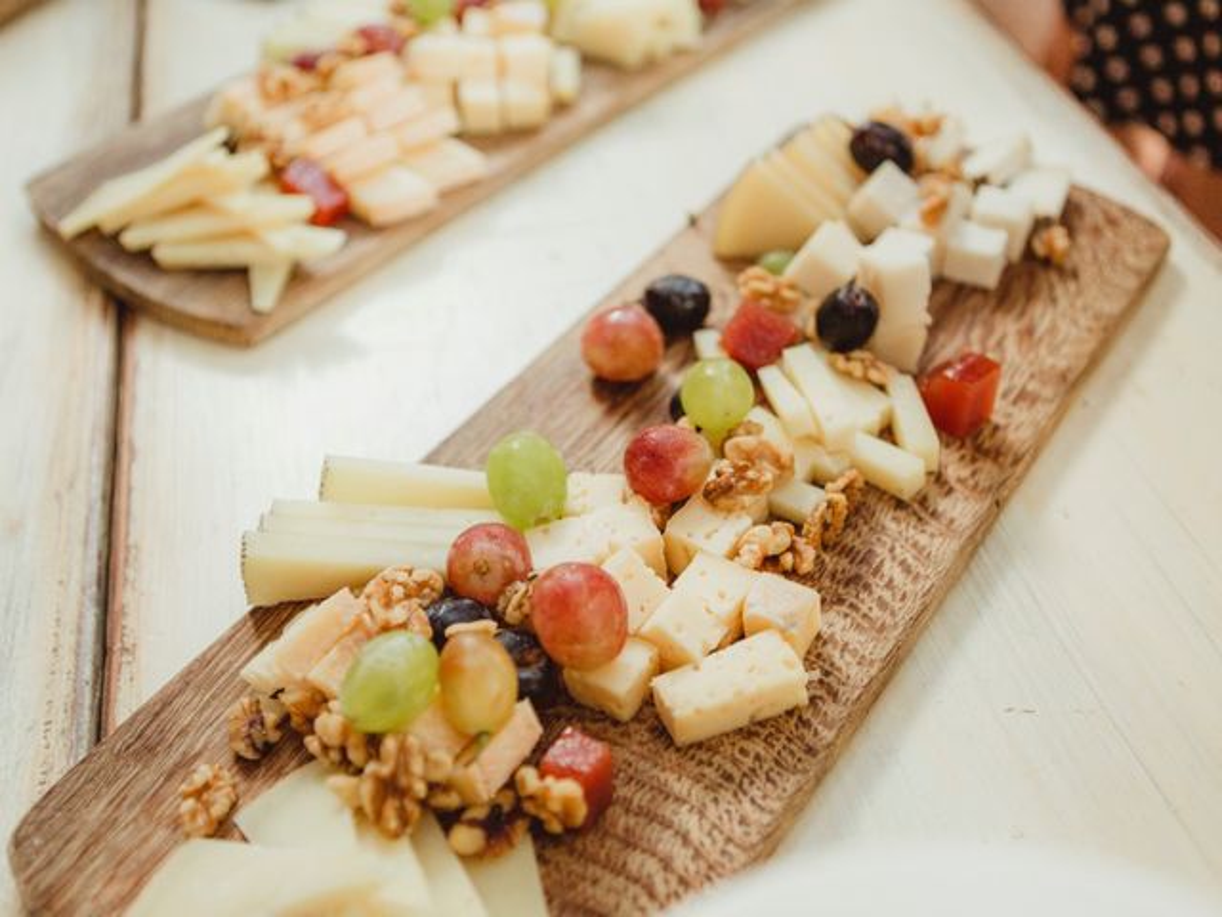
depth reading for pixel 415,260:
0.570m
the cheese cube at 730,688 ↔ the green grape at 527,480 distance:
0.071m
camera depth of the dark purple grape at 531,667:
0.411m
lens-to-pale yellow cheese at 403,484 distance:
0.451m
sensor-to-cheese cube at 730,688 distance:
0.407m
depth difference (pixel 648,203 farther than the red grape at 579,616):
0.196m
camera depth of the green grape at 527,480:
0.434m
